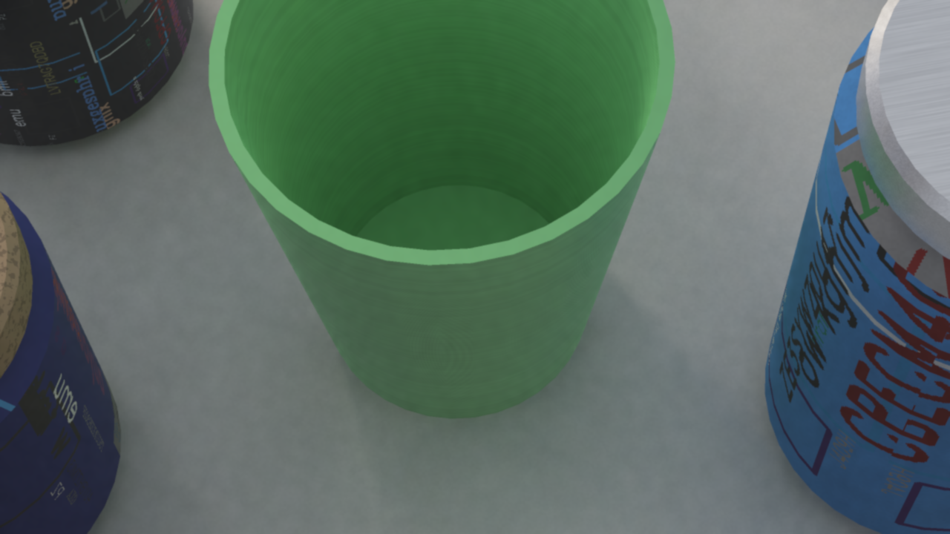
**Question:** Estimate how far from the lens the surface at column 91, row 35 is. Roughly is fine. Tell me briefly.
**Answer:** About 47 centimeters from the camera.

**Question:** Say how far the cup @ column 445, row 173 is from the surface at column 876, row 233. Roughly is fine. Answer in a sentence.
**Answer:** I get 16 centimeters.

**Question:** the depth at the cup @ column 445, row 173? Roughly is fine. Tell me briefly.
**Answer:** Roughly 49 centimeters from the viewpoint.

**Question:** Of the surface at column 626, row 505 and the surface at column 943, row 31, which is a longer way from the camera? Answer in a sentence.
**Answer:** The surface at column 626, row 505 is more distant.

**Question:** the surface at column 545, row 76 vs the surface at column 498, row 263, which is further away
Answer in a sentence.
**Answer:** It would be the surface at column 545, row 76.

**Question:** What's the z-distance of the surface at column 912, row 213 from the camera? Roughly is fine. Answer in a sentence.
**Answer:** It's about 35 centimeters away.

